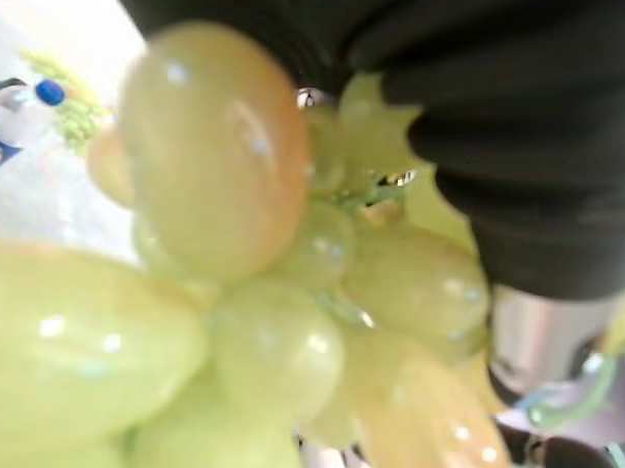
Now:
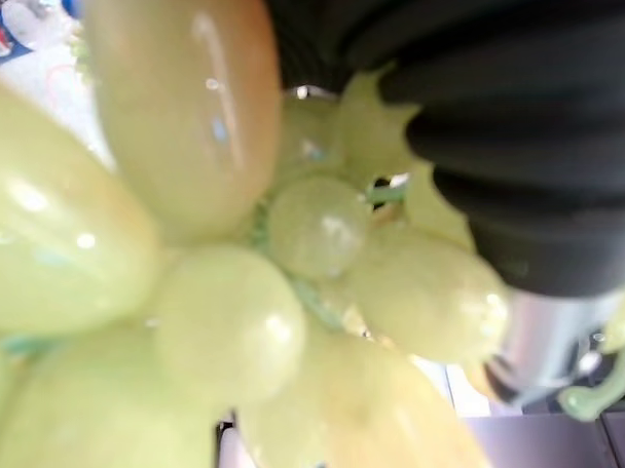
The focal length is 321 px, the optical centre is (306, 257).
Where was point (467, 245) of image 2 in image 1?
moved
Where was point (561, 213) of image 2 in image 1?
on the gripper
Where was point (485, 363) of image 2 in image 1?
on the gripper
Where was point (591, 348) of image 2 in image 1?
on the gripper
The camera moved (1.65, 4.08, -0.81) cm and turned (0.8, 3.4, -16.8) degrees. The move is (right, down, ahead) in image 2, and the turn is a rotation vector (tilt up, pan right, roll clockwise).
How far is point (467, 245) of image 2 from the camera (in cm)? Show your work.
Same point in image 1: it moved, so can't triangulate
Depth by eye ≈ 6.7 cm
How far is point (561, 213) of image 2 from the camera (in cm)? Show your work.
Same point in image 1: it moves with the camera, so can't triangulate
Depth by eye ≈ 4.9 cm
